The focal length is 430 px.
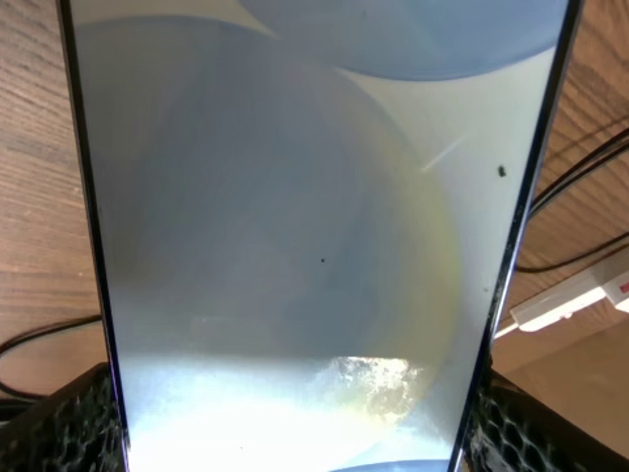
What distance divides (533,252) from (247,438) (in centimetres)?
38.2

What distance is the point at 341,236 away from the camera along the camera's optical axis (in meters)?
0.075

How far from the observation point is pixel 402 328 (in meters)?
0.082

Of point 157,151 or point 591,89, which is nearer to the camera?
point 157,151

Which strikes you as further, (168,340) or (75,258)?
(75,258)

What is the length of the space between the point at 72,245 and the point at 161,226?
18.5 centimetres

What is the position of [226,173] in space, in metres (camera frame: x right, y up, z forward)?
(-0.015, 0.010, 0.070)

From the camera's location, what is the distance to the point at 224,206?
72 mm

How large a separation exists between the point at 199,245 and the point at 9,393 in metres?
0.390

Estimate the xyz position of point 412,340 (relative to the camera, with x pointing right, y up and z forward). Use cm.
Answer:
(1.9, -2.0, 8.3)

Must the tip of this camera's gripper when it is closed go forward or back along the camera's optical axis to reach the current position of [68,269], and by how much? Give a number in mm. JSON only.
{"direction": "forward", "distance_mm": 146}

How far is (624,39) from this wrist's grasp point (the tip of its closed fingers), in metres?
0.234

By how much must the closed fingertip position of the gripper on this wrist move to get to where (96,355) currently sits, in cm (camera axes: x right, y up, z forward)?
(-17.3, -6.3, 24.2)

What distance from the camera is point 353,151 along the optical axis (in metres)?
0.069

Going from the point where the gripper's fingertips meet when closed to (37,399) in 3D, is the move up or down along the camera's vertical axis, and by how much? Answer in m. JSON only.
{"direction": "down", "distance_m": 0.114}

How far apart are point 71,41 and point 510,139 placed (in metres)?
0.069

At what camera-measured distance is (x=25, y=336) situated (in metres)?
0.288

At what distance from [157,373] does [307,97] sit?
0.198ft

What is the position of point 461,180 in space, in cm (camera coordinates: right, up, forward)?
(2.4, 0.9, 7.1)

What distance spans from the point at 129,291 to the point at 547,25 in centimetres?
8.1

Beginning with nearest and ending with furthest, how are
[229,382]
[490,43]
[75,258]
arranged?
[490,43] → [229,382] → [75,258]

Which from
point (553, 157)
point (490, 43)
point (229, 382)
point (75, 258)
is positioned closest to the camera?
point (490, 43)

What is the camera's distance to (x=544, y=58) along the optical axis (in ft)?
0.210

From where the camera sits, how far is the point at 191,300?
0.259 ft

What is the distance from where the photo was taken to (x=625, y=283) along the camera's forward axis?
1.439 ft

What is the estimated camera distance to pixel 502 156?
7.0 cm

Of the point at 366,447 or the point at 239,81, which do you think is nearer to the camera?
the point at 239,81
